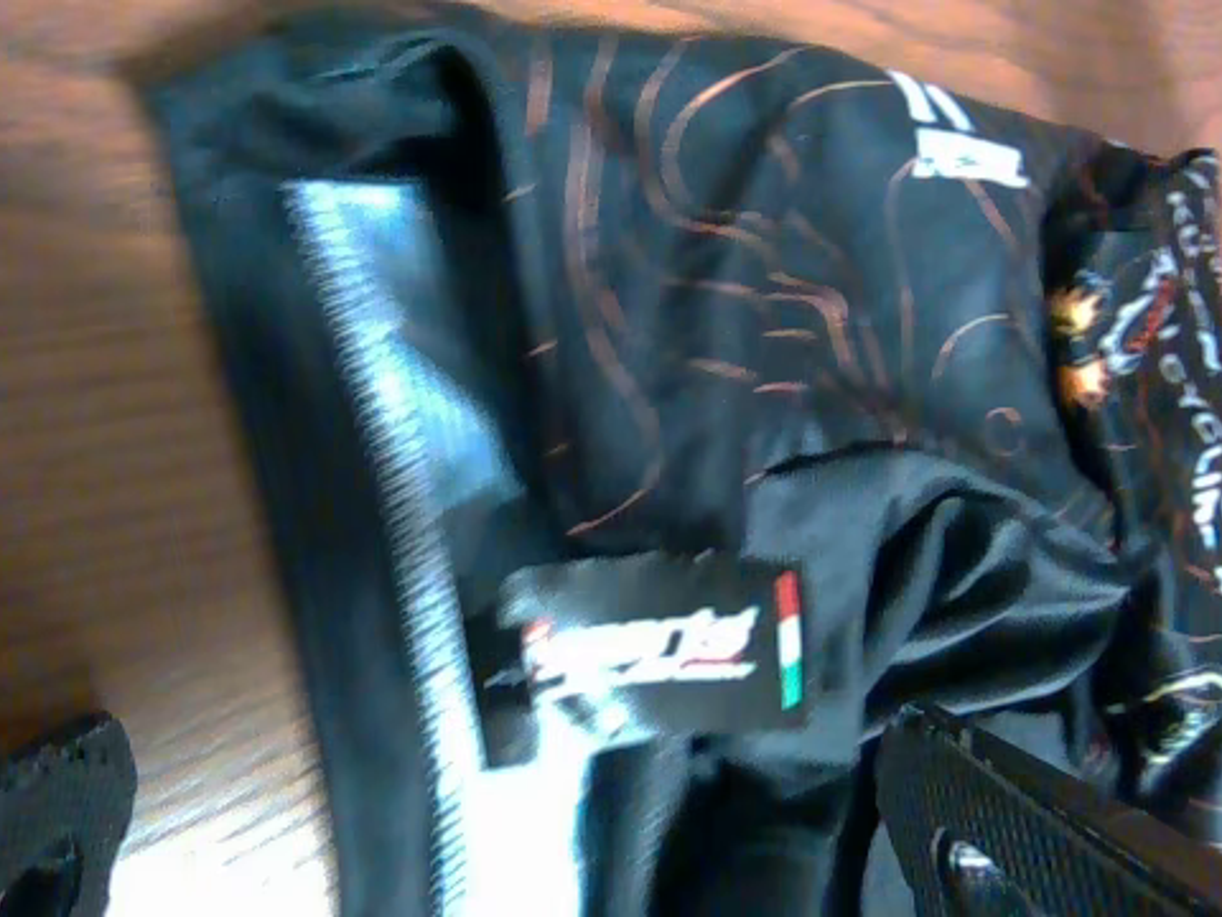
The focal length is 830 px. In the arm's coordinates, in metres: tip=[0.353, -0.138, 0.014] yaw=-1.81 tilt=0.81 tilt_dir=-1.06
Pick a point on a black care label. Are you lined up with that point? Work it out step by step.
Black care label: at (645, 640)
Spot straight below the gripper: (390, 711)
Gap right in the image ≈ 0.035 m
Gap up in the image ≈ 0.009 m
Image right, in the arm's axes = (cos(yaw), sin(yaw)) = (cos(-1.81), sin(-1.81)) = (-0.237, -0.972)
Image up, in the arm's axes = (-sin(yaw), cos(yaw)) = (0.972, -0.237)
Move = gap right × image right + gap up × image up = 0.035 × (-0.237, -0.972) + 0.009 × (0.972, -0.237) = (0.000, -0.036) m
New position = tip + move = (0.353, -0.138) + (0.000, -0.036) = (0.353, -0.174) m
Length of the move = √(0.000² + (-0.036)²) = 0.036 m
Lined up (within 0.02 m)? 0.036 ≥ 0.02, so no
